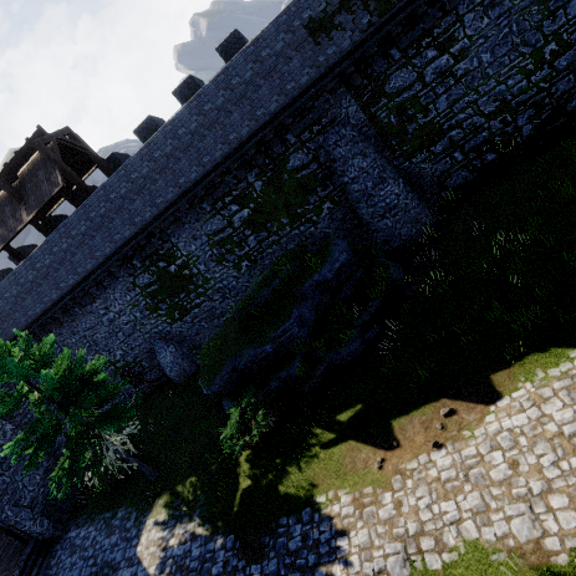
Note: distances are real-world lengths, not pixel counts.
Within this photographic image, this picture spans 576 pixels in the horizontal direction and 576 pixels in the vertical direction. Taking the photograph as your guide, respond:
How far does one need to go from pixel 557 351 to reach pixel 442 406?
10.2 ft

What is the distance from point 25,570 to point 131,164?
19.1m

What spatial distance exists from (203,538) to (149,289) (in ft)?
39.0

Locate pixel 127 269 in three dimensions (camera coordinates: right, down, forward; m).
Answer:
(-8.30, -1.04, 19.89)

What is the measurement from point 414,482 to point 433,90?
539 inches

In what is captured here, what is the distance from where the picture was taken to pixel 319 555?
34.5 feet

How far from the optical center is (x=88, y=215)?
58.7ft

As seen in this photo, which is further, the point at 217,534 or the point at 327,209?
the point at 327,209

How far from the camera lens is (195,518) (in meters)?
14.1

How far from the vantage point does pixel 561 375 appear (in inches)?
385

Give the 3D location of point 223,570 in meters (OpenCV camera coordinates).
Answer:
(-1.91, 7.95, 11.92)

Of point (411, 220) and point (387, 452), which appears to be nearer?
point (387, 452)

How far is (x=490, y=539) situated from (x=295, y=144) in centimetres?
1413

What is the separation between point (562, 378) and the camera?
31.7ft

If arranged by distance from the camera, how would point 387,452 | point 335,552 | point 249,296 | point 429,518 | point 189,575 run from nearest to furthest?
1. point 429,518
2. point 335,552
3. point 387,452
4. point 189,575
5. point 249,296

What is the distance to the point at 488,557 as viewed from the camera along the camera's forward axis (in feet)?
27.6

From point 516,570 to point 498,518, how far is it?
1.22m

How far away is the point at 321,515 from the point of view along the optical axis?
1121 centimetres

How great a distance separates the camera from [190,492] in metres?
15.2

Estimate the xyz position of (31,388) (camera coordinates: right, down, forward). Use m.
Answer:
(-10.25, 3.94, 15.56)

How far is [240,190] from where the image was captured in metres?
17.7

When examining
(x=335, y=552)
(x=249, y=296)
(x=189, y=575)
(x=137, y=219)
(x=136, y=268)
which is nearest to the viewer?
(x=335, y=552)

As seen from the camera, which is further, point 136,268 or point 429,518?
point 136,268
